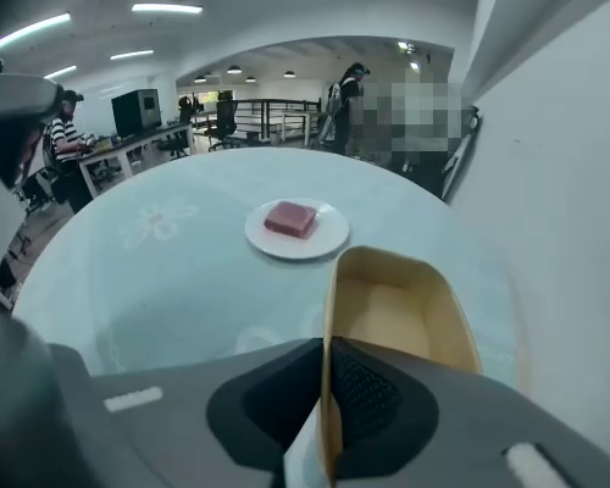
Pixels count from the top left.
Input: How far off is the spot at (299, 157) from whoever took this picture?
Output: 60.4 centimeters
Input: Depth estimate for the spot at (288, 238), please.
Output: 27.3 centimeters
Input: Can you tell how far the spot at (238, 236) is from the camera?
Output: 28.4 centimeters
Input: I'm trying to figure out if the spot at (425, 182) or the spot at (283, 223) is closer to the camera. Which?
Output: the spot at (283, 223)
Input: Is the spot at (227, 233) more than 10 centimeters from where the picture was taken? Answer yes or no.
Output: yes
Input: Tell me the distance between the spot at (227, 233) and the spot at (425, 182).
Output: 133.4 centimeters
